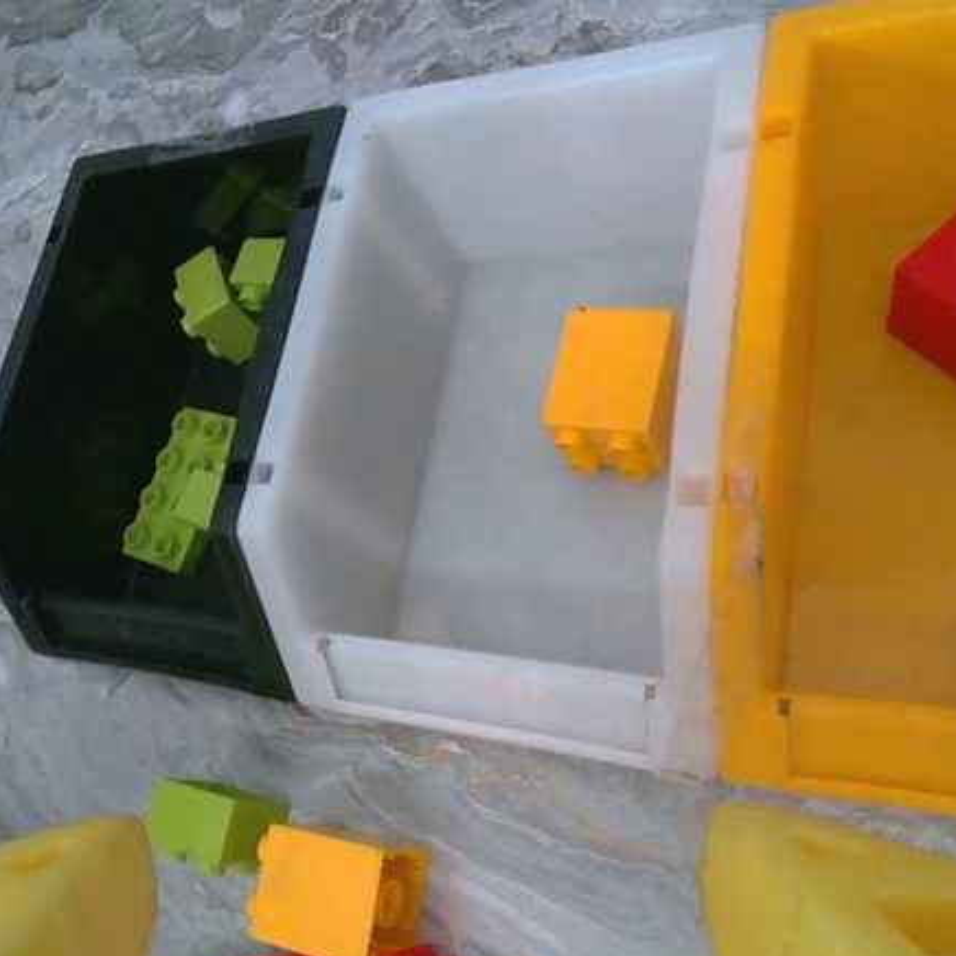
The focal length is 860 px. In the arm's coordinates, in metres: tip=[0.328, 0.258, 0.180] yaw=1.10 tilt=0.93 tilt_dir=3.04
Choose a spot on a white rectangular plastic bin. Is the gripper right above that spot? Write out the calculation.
White rectangular plastic bin: pixel (395, 395)
Going straight down, the gripper lands at: (694, 870)
Gap right in the image ~ -0.069 m
Gap up in the image ~ 0.147 m
Image right, in the arm's axes = (cos(yaw), sin(yaw)) = (cos(1.10), sin(1.10)) = (0.454, 0.891)
Image up, in the arm's axes = (-sin(yaw), cos(yaw)) = (-0.891, 0.454)
Move = gap right * image right + gap up * image up = -0.069 * (0.454, 0.891) + 0.147 * (-0.891, 0.454) = (-0.162, 0.005) m
New position = tip + move = (0.328, 0.258) + (-0.162, 0.005) = (0.166, 0.263) m
Length of the move = sqrt((-0.162)**2 + 0.005**2) = 0.162 m
Lined up (within 0.02 m)? 0.162 >= 0.02, so no
